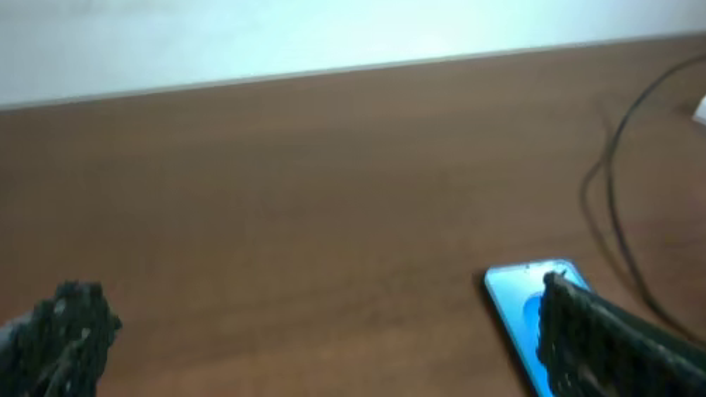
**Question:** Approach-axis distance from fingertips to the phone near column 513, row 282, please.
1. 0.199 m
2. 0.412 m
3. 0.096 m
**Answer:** 1

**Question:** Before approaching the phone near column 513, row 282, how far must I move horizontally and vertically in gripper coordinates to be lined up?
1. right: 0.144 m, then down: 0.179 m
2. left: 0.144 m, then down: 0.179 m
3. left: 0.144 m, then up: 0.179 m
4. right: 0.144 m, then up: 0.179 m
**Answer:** 1

